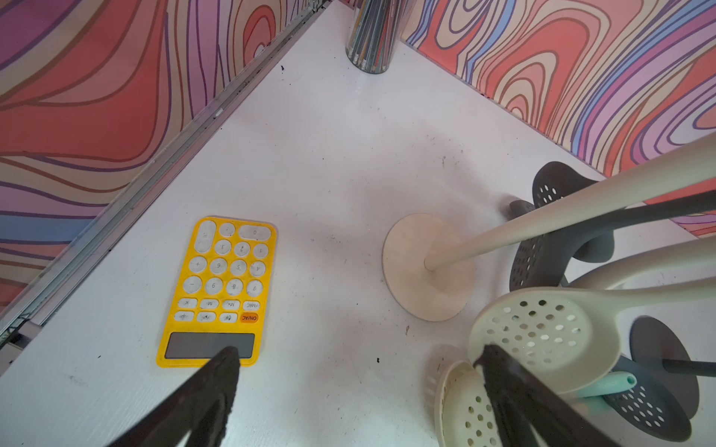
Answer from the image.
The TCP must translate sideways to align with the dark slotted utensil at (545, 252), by 14.6 cm right.
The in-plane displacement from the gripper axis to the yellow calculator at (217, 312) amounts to 14.0 cm left and 10.0 cm down.
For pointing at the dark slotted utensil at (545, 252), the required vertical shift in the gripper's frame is down.
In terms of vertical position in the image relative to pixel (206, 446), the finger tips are further up.
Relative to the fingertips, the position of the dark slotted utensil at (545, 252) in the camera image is higher.
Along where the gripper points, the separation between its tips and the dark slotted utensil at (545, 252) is 10.1 cm.
